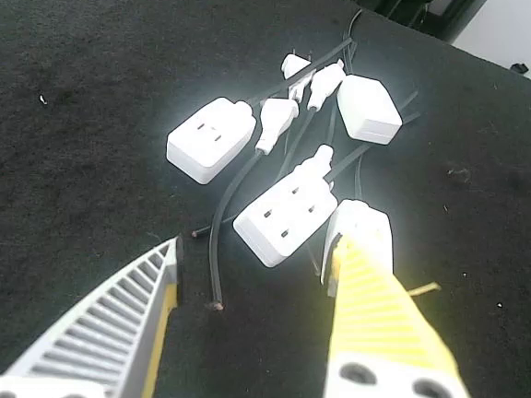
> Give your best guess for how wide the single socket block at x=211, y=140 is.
3.3 cm
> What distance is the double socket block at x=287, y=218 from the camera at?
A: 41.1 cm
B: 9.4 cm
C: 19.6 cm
C
